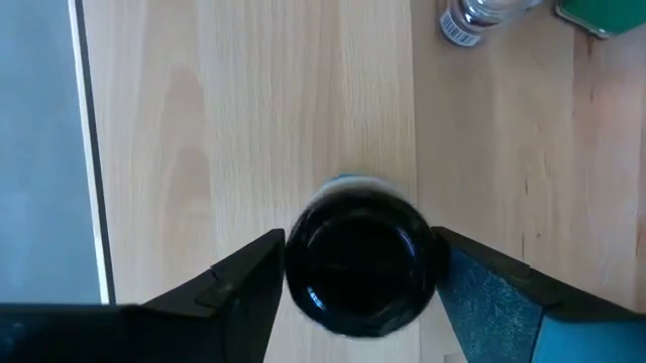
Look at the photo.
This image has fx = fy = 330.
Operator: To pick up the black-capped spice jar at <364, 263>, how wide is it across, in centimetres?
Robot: 4.4 centimetres.
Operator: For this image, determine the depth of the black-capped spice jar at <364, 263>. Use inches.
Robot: 3.6 inches.
